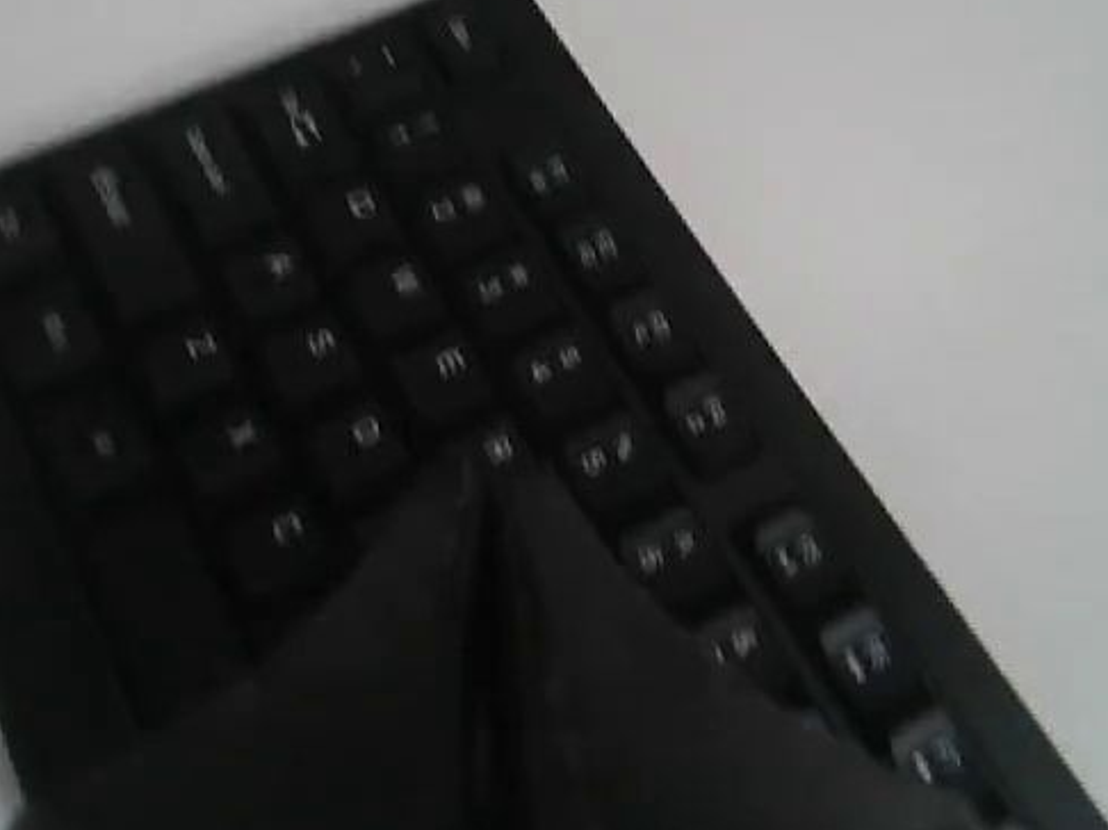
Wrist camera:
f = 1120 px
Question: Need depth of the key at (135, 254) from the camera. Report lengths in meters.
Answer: 0.207 m.

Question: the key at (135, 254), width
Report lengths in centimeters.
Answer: 1.5 cm.

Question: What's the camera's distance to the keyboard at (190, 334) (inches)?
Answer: 7.9 in.

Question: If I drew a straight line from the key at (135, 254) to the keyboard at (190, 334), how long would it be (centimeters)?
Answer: 1.9 cm.

